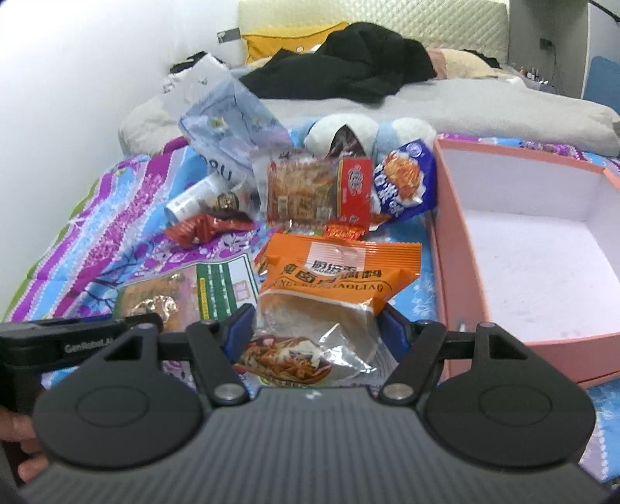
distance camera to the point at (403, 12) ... 129.3 cm
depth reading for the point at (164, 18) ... 126.3 cm
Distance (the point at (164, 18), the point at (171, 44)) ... 20.5 cm
